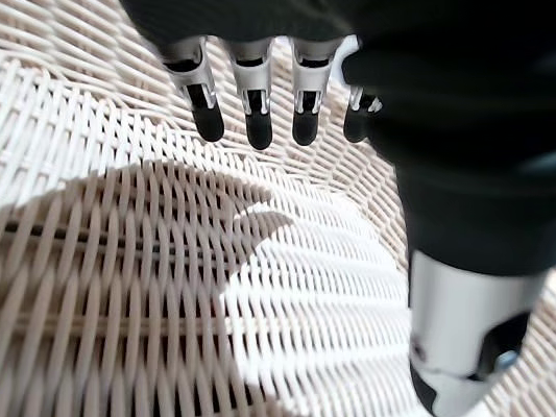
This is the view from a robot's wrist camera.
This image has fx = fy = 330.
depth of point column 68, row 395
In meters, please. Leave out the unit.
0.072
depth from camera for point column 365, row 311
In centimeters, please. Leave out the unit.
17.4
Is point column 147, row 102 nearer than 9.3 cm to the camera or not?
Nope
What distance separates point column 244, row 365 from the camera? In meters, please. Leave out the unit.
0.106
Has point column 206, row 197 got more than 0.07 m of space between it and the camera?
Yep
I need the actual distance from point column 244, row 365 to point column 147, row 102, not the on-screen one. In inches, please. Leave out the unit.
5.6
